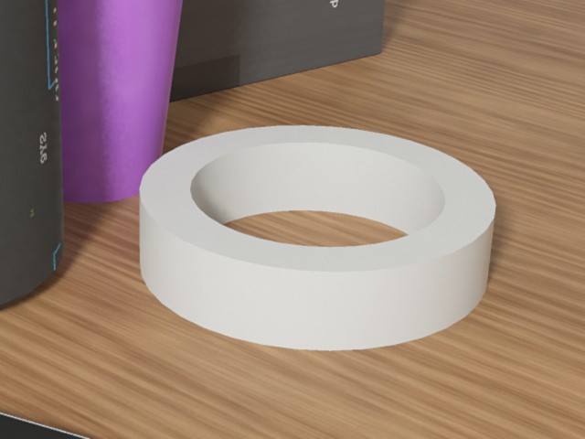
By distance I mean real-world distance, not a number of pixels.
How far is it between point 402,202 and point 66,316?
0.387 ft

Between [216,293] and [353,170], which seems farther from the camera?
[353,170]

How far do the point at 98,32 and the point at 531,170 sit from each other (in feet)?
0.55

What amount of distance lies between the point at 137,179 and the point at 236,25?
0.11 metres

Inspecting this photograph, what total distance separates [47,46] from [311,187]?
0.383 ft

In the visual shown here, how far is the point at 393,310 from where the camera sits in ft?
1.29

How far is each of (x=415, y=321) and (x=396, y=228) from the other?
7.2 centimetres

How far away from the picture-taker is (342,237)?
0.46 metres

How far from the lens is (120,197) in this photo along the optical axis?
1.563 ft

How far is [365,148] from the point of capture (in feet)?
1.52

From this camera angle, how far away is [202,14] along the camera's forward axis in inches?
21.82

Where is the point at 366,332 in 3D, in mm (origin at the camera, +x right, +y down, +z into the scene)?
(20, 31, 393)

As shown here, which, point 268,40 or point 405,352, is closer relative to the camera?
point 405,352

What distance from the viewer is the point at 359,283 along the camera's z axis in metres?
0.39

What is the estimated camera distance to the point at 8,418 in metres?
0.34

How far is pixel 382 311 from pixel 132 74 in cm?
12.0

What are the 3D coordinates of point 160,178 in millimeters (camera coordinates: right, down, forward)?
(-40, -12, 434)

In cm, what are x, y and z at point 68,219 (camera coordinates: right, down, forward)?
(-7.2, 0.0, 46.1)

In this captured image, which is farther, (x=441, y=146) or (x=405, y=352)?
(x=441, y=146)

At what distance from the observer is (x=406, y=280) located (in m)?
0.39

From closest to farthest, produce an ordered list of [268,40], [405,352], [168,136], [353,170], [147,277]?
[405,352]
[147,277]
[353,170]
[168,136]
[268,40]

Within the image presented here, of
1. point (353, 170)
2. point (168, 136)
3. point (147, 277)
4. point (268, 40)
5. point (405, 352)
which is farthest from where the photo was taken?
point (268, 40)

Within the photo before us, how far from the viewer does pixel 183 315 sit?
40.7cm
